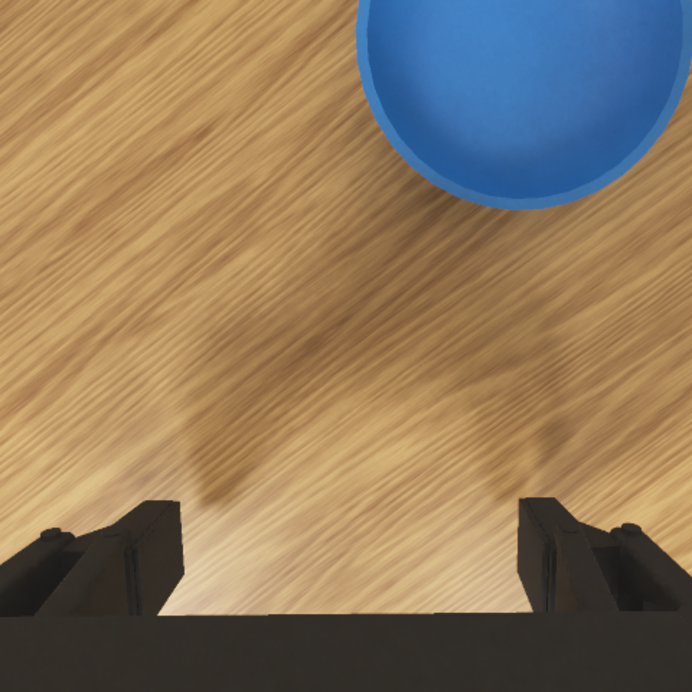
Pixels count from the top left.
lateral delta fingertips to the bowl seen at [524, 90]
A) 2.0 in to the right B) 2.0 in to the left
A
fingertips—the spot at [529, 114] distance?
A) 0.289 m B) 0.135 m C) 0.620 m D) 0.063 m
B
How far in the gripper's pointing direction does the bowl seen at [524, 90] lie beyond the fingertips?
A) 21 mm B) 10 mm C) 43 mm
A
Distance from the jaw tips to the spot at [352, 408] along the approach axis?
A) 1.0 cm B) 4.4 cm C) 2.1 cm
C
